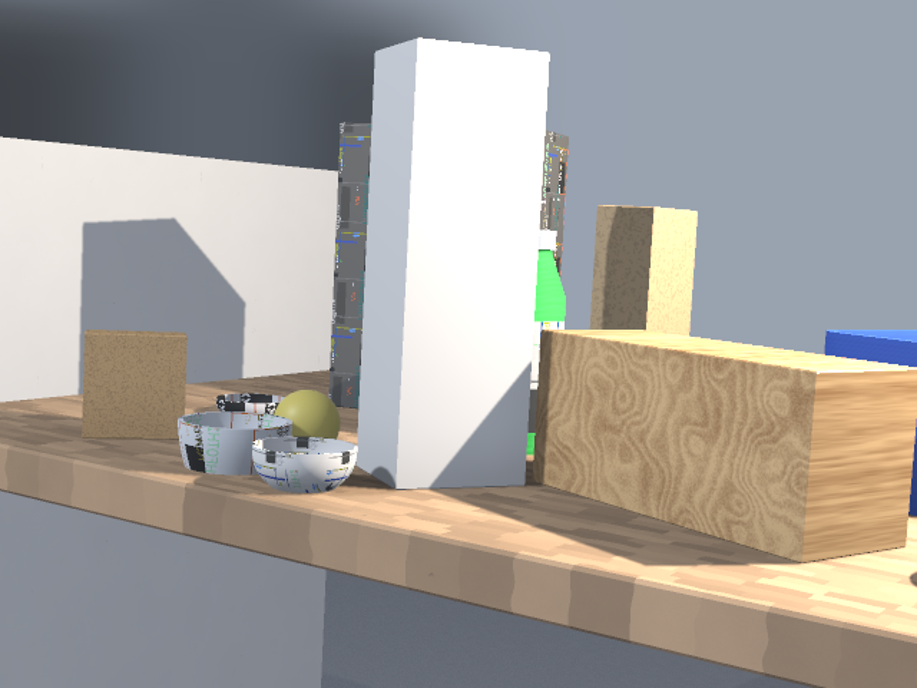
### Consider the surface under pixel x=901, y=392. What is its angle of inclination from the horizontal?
About 90 degrees.

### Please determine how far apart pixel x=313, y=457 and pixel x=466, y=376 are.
About 4in.

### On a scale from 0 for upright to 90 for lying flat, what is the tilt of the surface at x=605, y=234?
About 0 degrees.

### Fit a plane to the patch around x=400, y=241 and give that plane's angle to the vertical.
About 0 degrees.

